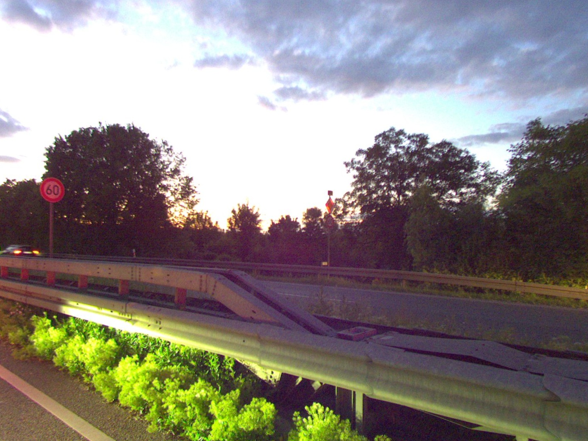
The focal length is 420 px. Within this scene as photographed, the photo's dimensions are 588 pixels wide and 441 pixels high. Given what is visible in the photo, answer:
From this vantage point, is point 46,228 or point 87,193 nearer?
point 87,193

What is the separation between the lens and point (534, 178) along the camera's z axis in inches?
723

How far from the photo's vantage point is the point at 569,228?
16.0 metres

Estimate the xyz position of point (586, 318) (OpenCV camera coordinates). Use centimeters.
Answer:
(665, 217, 968)

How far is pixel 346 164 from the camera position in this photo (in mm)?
35421

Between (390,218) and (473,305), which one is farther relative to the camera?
(390,218)

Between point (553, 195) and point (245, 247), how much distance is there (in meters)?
29.8

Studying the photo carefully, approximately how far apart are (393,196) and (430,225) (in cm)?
1362

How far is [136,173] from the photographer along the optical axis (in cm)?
3710

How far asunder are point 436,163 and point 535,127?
57.9 ft

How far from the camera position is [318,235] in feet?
121

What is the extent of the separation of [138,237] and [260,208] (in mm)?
11883

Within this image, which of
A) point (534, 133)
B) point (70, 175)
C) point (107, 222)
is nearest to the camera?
point (534, 133)

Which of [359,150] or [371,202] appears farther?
[359,150]

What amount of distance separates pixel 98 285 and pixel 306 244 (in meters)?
31.9

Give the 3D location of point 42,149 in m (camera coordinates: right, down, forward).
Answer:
(-23.38, -6.37, 38.13)

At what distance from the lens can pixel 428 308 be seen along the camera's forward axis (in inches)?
428

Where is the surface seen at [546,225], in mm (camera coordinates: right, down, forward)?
(9787, 185, 16516)

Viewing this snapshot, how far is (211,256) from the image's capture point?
57.4 metres

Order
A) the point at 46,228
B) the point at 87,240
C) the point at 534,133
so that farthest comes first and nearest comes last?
1. the point at 46,228
2. the point at 87,240
3. the point at 534,133

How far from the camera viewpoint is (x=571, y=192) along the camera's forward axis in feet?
49.7

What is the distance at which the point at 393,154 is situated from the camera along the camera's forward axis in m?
34.2

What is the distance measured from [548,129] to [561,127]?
145 cm
